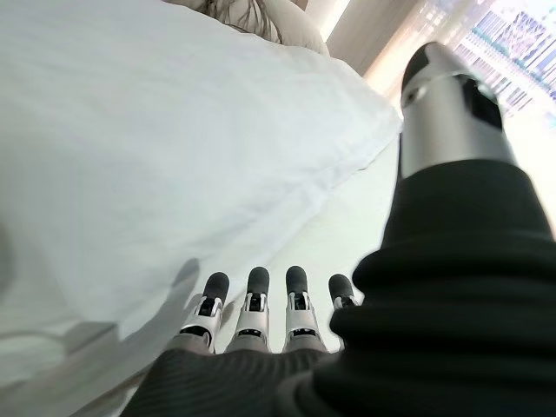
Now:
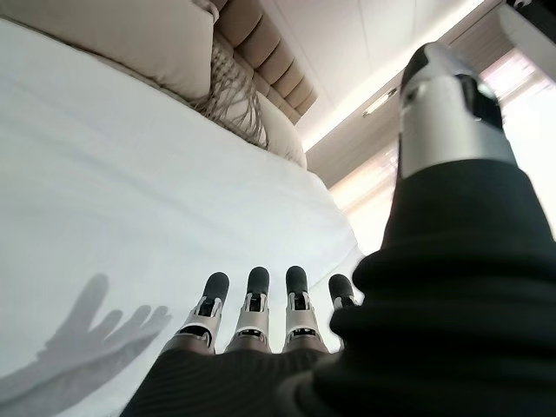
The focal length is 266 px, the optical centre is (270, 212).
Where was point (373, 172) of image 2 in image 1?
[408, 40]
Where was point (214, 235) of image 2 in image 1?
[259, 115]
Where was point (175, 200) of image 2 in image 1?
[216, 91]
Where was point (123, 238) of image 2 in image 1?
[189, 125]
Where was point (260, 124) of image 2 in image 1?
[267, 18]
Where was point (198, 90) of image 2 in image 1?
[195, 1]
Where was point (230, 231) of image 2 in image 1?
[272, 110]
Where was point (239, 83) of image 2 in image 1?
out of view
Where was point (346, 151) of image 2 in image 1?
[372, 24]
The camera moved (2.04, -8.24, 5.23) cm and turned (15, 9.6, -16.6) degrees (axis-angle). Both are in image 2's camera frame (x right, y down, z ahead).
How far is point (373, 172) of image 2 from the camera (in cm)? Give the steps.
Same point in image 1: (408, 40)
Lens distortion: small
Without the rotation = (408, 40) rotated by (-15, -9.6, 16.6) degrees = (372, 165)
Parallax in y = 165 − 172 = -7 px, too small to triangulate
Depth ≈ 276.3 cm
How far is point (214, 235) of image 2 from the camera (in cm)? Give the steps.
Same point in image 1: (259, 115)
Lens distortion: small
Without the rotation = (259, 115) rotated by (-15, -9.6, 16.6) degrees = (233, 182)
Parallax in y = 182 − 235 = -53 px
Pixels from centre = 182 − 212 = -30 px
Depth = (focal length × move down − pixels from centre × move ahead) ÷ parallax = (266 × (-8.24) − (-30) × 5.23) ÷ (-53) = (-2191.84 − (-156.9)) ÷ (-53) = -2034.94 ÷ (-53) = 38.4 cm
